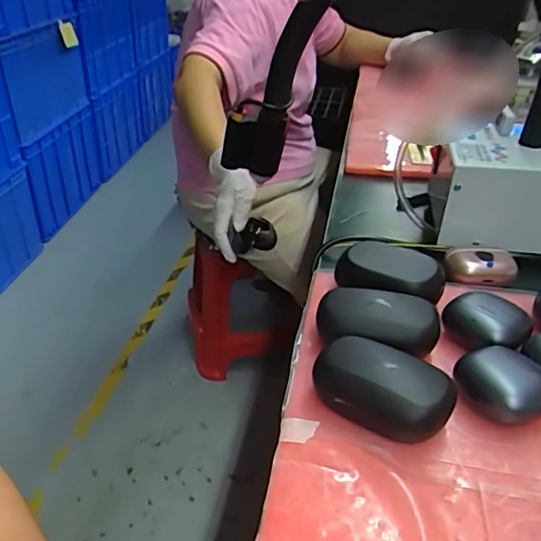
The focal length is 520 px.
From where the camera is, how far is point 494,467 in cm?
30.9

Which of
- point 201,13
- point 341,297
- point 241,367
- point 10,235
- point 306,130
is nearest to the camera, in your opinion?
point 341,297

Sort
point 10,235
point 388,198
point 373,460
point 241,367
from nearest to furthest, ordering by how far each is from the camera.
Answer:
point 373,460
point 388,198
point 241,367
point 10,235

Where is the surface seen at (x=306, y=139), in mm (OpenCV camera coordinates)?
(72, -274, 1127)

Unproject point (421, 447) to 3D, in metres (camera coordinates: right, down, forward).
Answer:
(0.092, 0.109, 0.317)

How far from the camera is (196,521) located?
1043 millimetres

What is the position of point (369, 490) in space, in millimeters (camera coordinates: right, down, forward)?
(56, 127, 293)

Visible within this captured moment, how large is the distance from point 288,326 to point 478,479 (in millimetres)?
1141

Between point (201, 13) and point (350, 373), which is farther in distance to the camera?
point (201, 13)

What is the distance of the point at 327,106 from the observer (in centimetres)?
190.9

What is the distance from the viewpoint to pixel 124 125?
2.435 meters

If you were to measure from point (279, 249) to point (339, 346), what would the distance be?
28.18 inches

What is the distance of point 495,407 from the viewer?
13.05 inches

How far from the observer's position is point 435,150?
1.869 ft

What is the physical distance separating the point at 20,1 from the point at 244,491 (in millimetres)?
1598

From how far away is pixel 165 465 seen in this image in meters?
1.127

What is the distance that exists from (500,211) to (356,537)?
1.126 feet

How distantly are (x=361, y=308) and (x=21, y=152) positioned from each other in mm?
1622

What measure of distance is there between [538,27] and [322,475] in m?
0.404

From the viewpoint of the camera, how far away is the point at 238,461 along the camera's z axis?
3.692ft

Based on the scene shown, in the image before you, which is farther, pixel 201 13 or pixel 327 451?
pixel 201 13

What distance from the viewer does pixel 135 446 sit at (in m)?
1.175

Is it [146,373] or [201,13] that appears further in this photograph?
[146,373]
